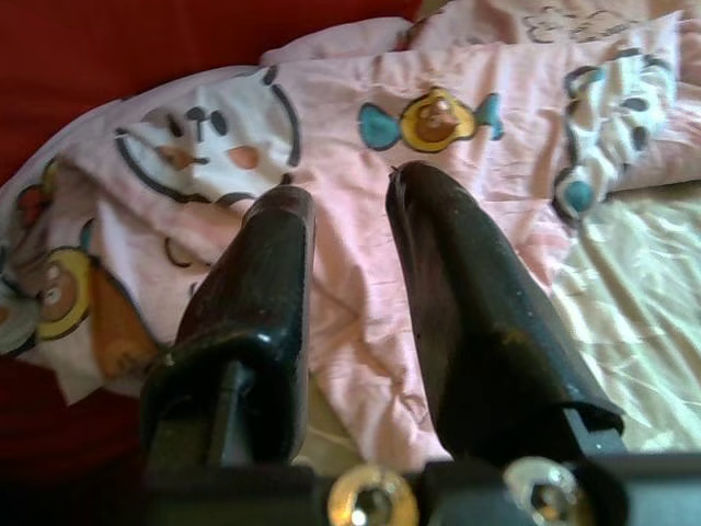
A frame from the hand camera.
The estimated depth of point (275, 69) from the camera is 422 mm.
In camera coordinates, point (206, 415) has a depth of 73 mm.
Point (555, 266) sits 380 mm from the camera.
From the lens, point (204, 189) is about 371 mm away.
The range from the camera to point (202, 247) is 359 mm.
